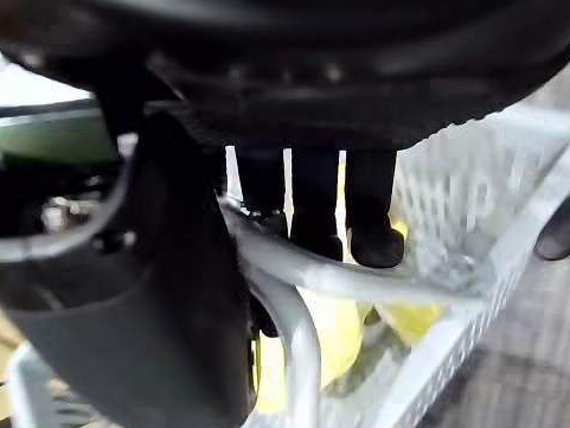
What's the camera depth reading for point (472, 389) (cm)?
About 58.9 cm.

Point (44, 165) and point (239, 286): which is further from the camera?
Point (239, 286).

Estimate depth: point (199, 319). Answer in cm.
About 7.0 cm.

